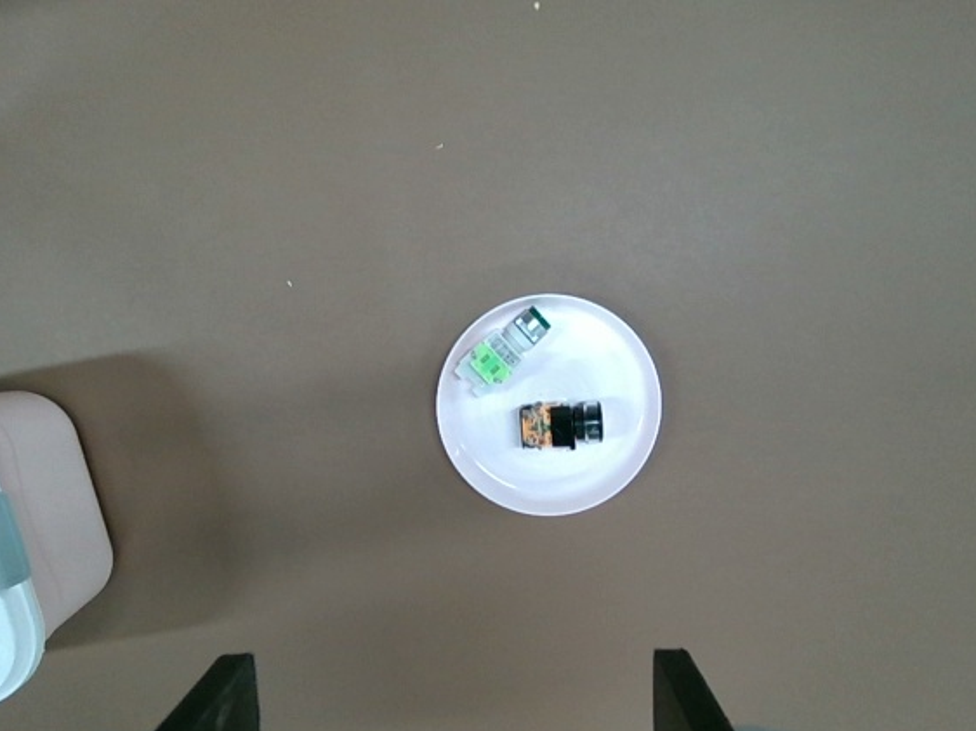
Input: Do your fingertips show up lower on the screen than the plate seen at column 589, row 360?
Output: yes
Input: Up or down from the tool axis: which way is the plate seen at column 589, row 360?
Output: up
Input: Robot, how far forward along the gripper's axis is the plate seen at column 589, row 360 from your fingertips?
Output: 40.0cm
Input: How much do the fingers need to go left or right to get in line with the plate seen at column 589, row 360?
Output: 8.9cm right
